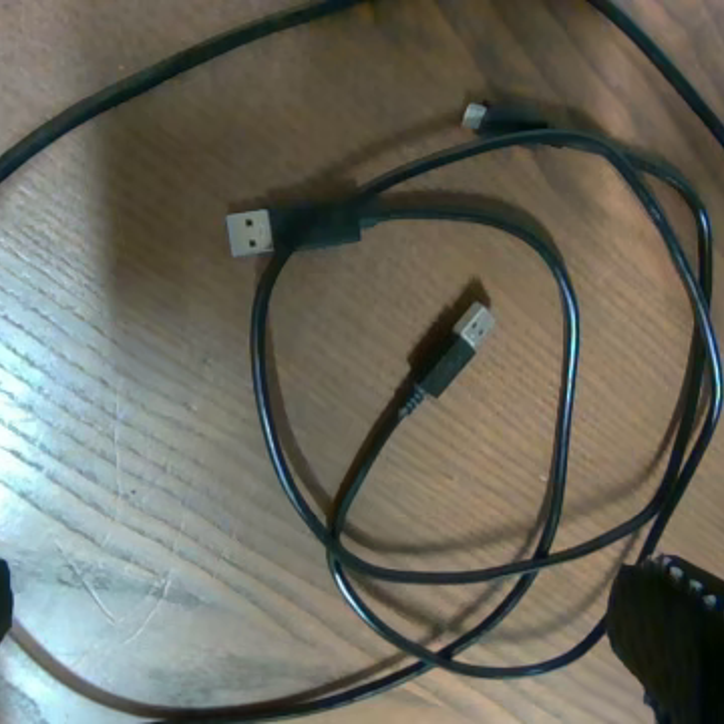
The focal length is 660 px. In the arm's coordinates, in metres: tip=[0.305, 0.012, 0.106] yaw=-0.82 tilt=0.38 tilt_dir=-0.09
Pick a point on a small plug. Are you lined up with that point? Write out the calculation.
Small plug: at (473, 328)
Spot straight below the gripper: (204, 394)
Offset right in the picture ≈ 0.091 m
Offset up in the picture ≈ 0.018 m
Picture right, in the arm's axes = (cos(yaw), sin(yaw)) = (cos(-0.82), sin(-0.82)) = (0.682, -0.731)
Picture up, in the arm's axes = (-sin(yaw), cos(yaw)) = (0.731, 0.682)
Move = offset right × picture right + offset up × picture up = 0.091 × (0.682, -0.731) + 0.018 × (0.731, 0.682) = (0.075, -0.054) m
Target = tip + move = (0.305, 0.012) + (0.075, -0.054) = (0.380, -0.042) m
Distance to move = √(0.075² + (-0.054)²) = 0.092 m
Lined up (within 0.02 m)? 0.092 ≥ 0.02, so no
